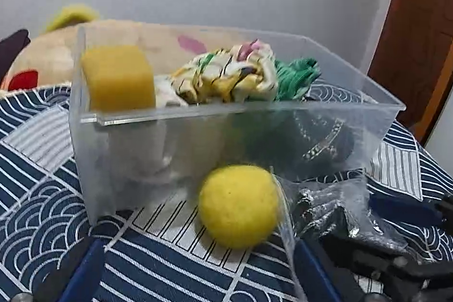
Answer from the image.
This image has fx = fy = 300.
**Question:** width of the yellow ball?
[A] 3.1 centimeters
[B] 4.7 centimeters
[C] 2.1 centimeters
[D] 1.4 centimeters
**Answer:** [B]

